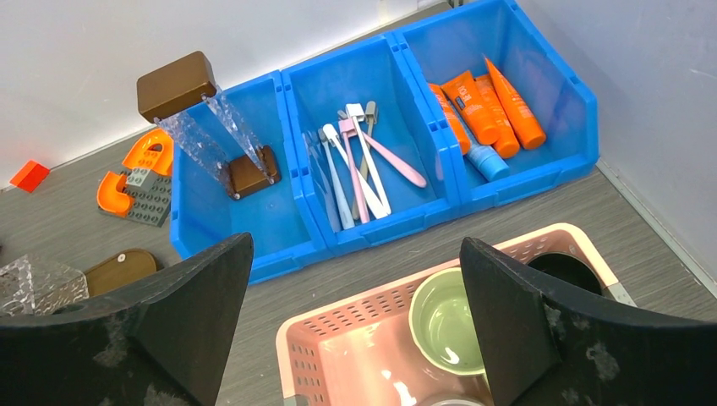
Question: Would you say point (331,121) is behind point (394,337), depth-wise, from the camera's view? Format: JSON
Answer: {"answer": true}

Question: Can you estimate how far point (394,337) is from point (316,89) in cm? Format: JSON
Answer: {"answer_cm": 33.3}

Question: How much more depth does point (80,166) have than point (316,89) in cm? Format: JSON
Answer: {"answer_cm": 14.7}

Question: Give me the range from the camera to point (494,116). Report lengths in cm. Format: JSON
Answer: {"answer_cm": 45.6}

Question: Is point (635,296) more in the foreground than point (574,353)? Format: JSON
Answer: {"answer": false}

